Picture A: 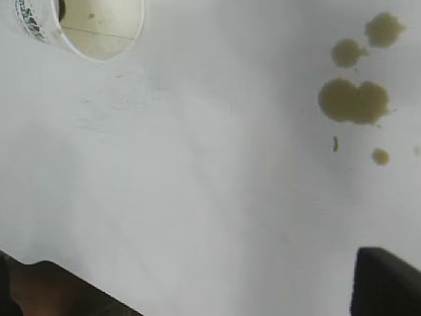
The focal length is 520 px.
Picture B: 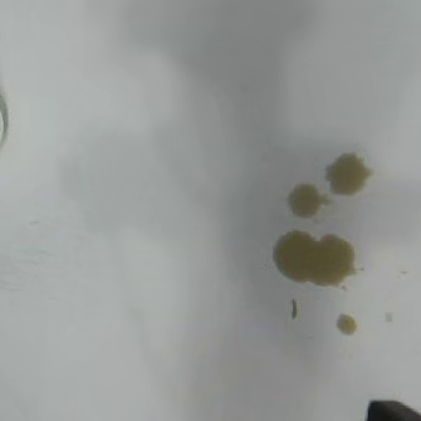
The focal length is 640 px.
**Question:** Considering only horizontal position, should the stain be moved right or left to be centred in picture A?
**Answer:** Left.

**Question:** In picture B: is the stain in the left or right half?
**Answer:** Right.

